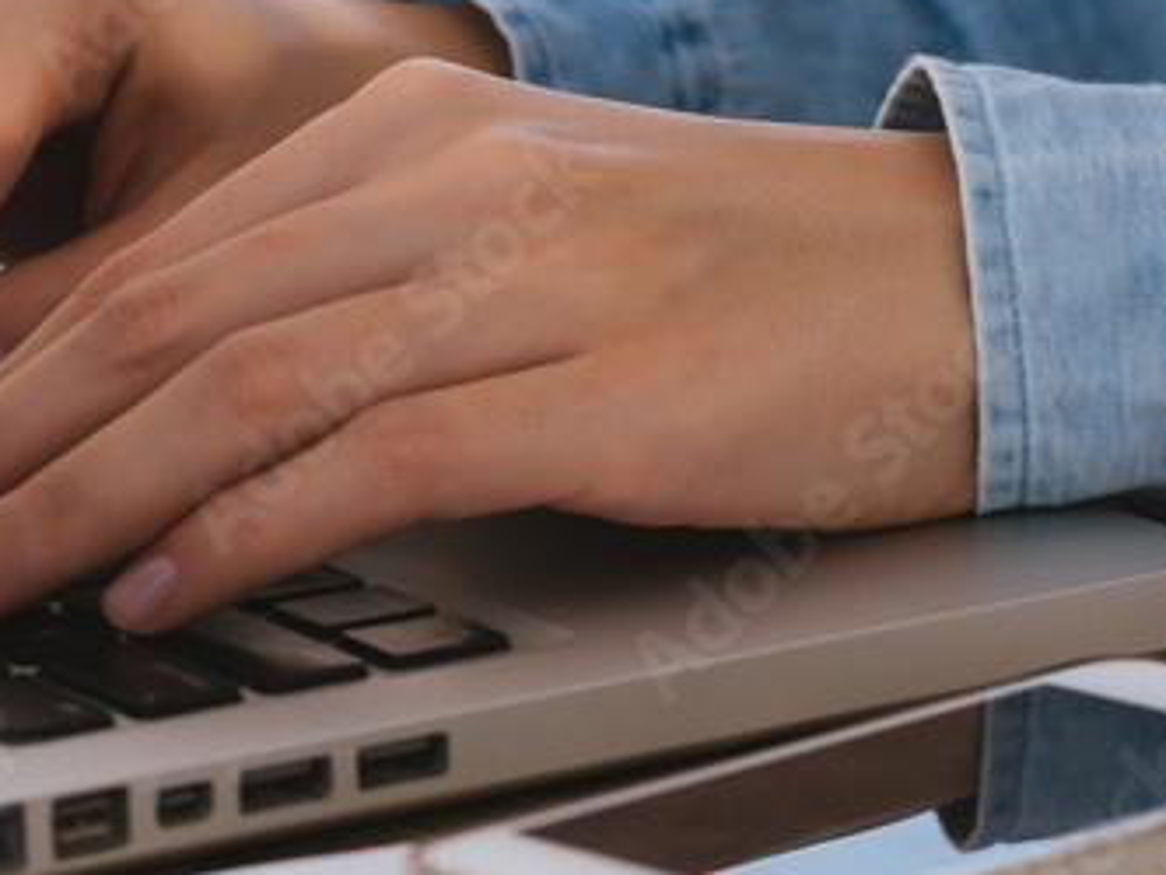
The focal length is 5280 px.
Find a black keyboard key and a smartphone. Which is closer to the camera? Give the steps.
Black keyboard key: at (127, 673), depth ≈ 64.6 cm
Smartphone: at (922, 831), depth ≈ 58.2 cm
Compare the depths: 58.2 < 64.6
Closer to the camera: smartphone
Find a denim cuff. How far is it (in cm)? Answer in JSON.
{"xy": [1129, 288], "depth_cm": 70.3}
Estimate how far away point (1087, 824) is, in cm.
58.1
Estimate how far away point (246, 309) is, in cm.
69.2
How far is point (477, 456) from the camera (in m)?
0.670
